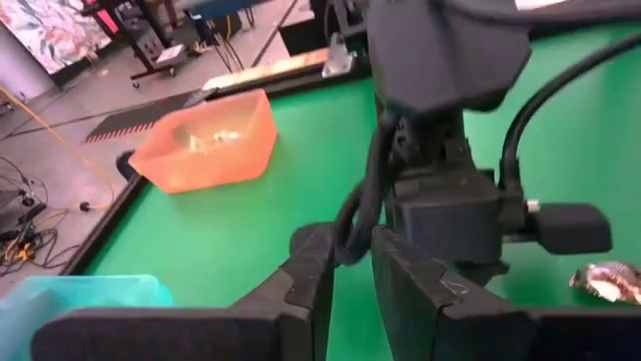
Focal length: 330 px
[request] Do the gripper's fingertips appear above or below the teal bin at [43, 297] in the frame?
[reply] Above
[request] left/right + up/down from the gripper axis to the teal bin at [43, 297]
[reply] 11.6 in to the left, then 6.5 in down
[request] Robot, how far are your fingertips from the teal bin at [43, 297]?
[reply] Approximately 14.9 in
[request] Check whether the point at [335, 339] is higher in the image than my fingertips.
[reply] No
